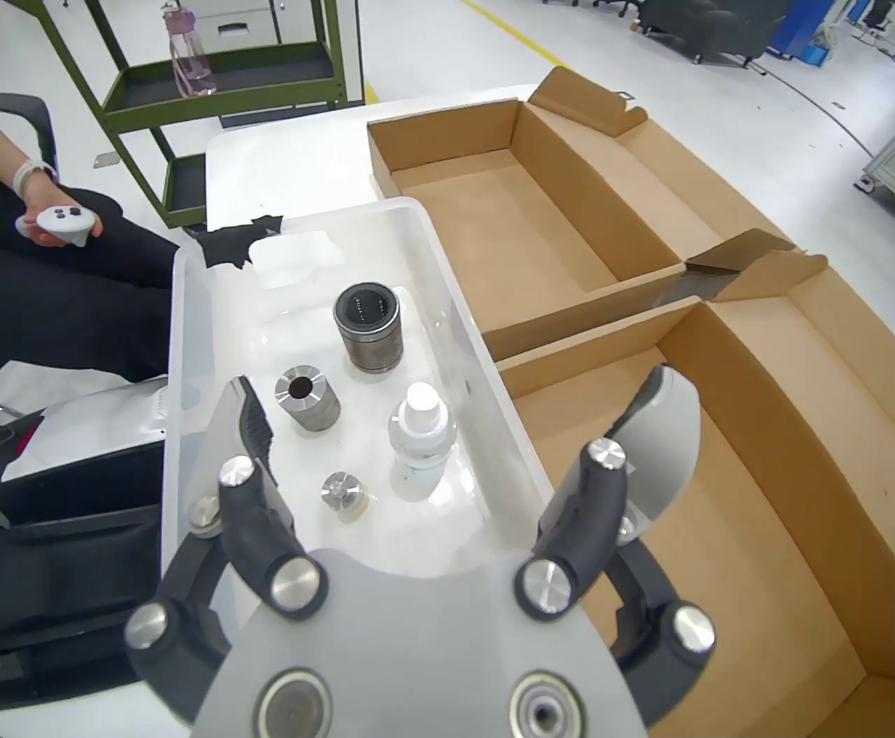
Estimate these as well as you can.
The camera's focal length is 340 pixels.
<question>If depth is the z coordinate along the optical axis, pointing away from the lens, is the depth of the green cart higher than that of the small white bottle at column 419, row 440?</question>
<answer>yes</answer>
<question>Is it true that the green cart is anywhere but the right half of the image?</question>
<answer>yes</answer>
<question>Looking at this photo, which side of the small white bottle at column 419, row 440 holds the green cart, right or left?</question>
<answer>left</answer>
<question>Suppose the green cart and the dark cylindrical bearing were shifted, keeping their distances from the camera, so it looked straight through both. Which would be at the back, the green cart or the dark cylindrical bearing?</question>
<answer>the green cart</answer>
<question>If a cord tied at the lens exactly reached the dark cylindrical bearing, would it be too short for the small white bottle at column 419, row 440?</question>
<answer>no</answer>
